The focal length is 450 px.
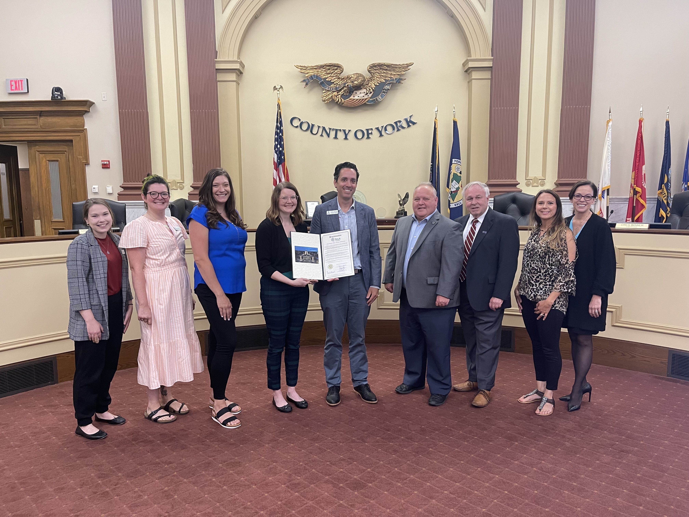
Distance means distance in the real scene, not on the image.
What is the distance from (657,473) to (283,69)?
5.77 m

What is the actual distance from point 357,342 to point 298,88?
4274 mm

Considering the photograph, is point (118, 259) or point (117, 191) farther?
point (117, 191)

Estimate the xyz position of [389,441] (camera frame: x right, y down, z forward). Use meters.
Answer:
(0.24, 0.99, 2.46)

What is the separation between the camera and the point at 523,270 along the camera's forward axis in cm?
288

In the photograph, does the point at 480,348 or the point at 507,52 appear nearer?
the point at 480,348

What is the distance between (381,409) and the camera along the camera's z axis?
289 cm

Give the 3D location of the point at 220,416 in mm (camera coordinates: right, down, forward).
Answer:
(-731, 932, 2668)

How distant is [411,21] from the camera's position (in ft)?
19.7

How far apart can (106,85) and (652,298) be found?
6481mm

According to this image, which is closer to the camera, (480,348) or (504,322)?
(480,348)

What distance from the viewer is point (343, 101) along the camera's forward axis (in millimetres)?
6055

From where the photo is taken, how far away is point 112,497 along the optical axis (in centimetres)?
197

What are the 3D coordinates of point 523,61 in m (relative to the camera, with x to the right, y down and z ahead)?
(2.29, -2.52, 5.78)

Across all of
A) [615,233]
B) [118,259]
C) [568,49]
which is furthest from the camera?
[568,49]

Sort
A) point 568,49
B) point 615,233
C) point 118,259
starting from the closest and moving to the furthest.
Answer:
1. point 118,259
2. point 615,233
3. point 568,49

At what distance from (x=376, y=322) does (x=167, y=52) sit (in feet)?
14.3

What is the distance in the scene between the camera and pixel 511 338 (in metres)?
4.18

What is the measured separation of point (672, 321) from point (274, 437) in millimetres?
3083

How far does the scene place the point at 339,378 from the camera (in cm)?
299

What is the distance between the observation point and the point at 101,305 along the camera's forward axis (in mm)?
2451

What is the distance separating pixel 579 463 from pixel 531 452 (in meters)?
0.22

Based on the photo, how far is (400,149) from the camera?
20.4ft
